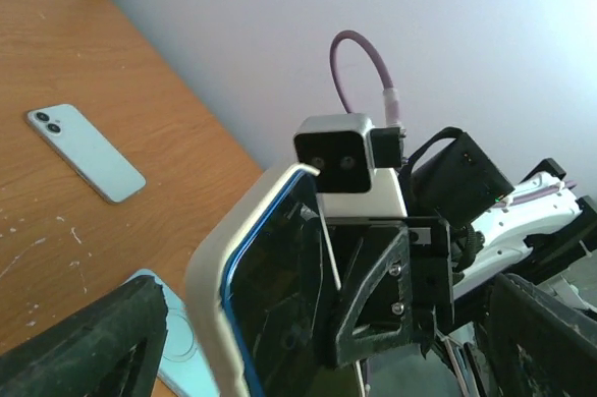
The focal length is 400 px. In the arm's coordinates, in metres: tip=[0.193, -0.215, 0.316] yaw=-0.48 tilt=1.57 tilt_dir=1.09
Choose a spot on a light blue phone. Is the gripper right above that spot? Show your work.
Light blue phone: pixel (184, 371)
Spot straight below the gripper: (242, 359)
Gap right in the image: about 0.110 m (measured in the arm's xy plane; from this camera angle, the point appears left of the landing spot)
Gap up in the image: about 0.191 m (measured in the arm's xy plane; from this camera angle, the point appears below the landing spot)
Image right, in the arm's axes = (cos(yaw), sin(yaw)) = (cos(-0.48), sin(-0.48)) = (0.887, -0.462)
Image up, in the arm's axes = (-sin(yaw), cos(yaw)) = (0.462, 0.887)
Move = gap right * image right + gap up * image up = 0.110 * (0.887, -0.462) + 0.191 * (0.462, 0.887) = (0.186, 0.119) m
Goal = tip + move = (0.193, -0.215) + (0.186, 0.119) = (0.379, -0.096) m
Length of the move = sqrt(0.186^2 + 0.119^2) = 0.221 m
Lined up (within 0.02 m)? 0.221 >= 0.02, so no
